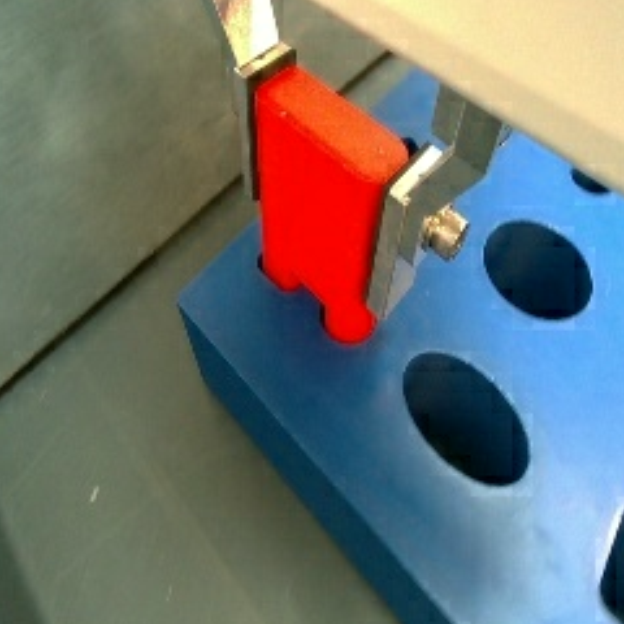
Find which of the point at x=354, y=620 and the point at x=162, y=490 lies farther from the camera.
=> The point at x=162, y=490
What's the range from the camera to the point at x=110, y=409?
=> Roughly 20.2 centimetres
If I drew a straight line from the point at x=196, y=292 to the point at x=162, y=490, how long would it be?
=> Roughly 7.1 centimetres
